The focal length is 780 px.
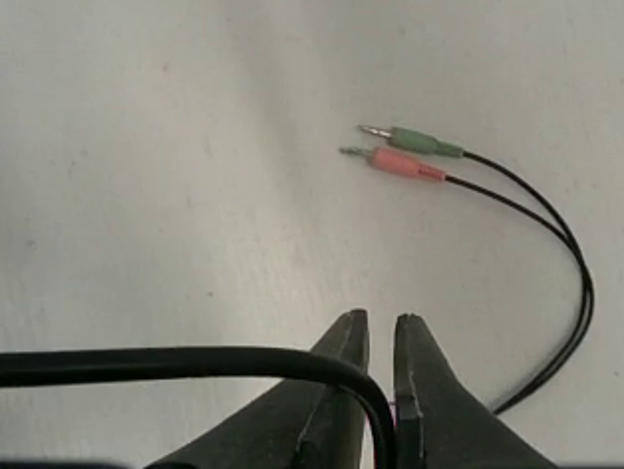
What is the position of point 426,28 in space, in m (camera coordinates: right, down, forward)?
(0.052, -0.094, 0.354)

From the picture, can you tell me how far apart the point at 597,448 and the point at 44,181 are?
264mm

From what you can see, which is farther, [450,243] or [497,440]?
[450,243]

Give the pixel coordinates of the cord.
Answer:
(78, 366)

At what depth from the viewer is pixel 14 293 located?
32.0 cm

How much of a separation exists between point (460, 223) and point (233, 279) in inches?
4.02

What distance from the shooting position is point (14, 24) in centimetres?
33.2

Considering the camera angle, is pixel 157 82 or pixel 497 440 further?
pixel 157 82

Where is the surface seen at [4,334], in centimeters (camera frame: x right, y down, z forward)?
(-11.8, 3.9, 31.8)

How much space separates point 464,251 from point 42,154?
0.180 meters

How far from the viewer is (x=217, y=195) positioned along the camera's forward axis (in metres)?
0.334

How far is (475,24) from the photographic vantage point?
0.357 meters

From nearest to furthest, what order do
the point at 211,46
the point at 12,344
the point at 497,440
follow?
the point at 497,440, the point at 12,344, the point at 211,46

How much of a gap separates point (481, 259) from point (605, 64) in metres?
0.115

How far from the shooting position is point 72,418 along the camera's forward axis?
0.317m

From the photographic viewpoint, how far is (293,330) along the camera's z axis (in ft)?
1.085

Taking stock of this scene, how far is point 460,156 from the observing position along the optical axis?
34.5 cm

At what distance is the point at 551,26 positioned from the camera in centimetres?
36.1
